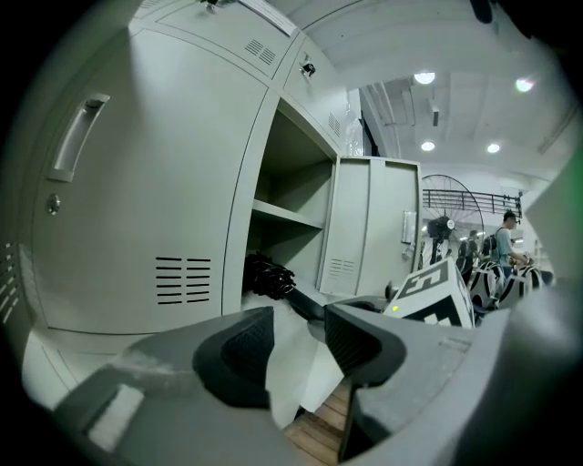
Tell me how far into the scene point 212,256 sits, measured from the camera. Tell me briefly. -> 163 mm, roughly.
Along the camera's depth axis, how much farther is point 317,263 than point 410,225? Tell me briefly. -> It's 123 mm deeper.
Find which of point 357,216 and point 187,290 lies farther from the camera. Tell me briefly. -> Point 357,216 is further away.
